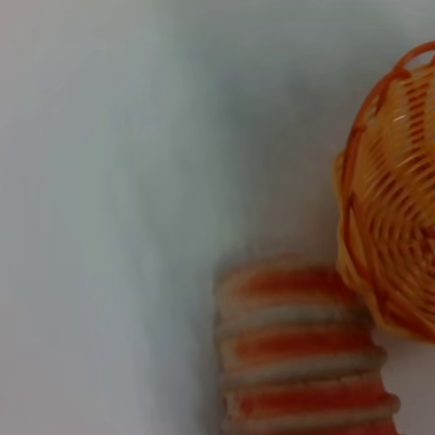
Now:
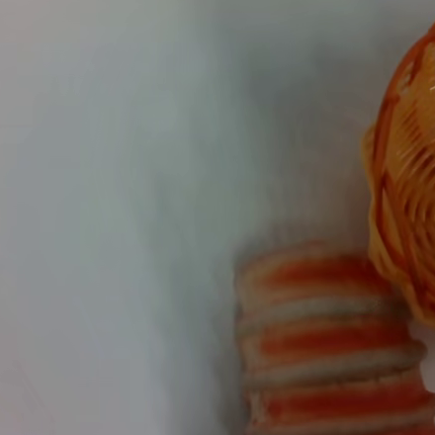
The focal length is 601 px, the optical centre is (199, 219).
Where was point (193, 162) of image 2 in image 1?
[176, 181]
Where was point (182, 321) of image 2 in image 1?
[164, 327]
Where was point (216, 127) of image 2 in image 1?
[197, 149]
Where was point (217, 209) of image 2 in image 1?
[198, 224]
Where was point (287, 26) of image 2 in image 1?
[263, 58]
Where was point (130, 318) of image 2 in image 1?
[117, 324]
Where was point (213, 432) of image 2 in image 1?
[191, 428]
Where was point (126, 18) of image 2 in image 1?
[116, 48]
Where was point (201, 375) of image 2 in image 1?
[181, 376]
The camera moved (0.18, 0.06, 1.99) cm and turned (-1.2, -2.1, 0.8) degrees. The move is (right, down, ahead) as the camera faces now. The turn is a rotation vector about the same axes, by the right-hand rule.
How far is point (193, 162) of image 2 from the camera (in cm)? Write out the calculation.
Match in image 1: (176, 181)
Lens distortion: small
Without the rotation = (176, 181) rotated by (1.2, 2.1, -0.8) degrees = (197, 169)
Disparity in y = 169 - 162 = 7 px, too small to triangulate
Estimated depth: about 21.8 cm
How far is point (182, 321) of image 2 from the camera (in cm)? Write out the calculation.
Match in image 1: (164, 327)
Lens distortion: small
Without the rotation = (164, 327) rotated by (1.2, 2.1, -0.8) degrees = (188, 314)
Disparity in y = 314 - 321 = -7 px, too small to triangulate
Estimated depth: about 20.1 cm
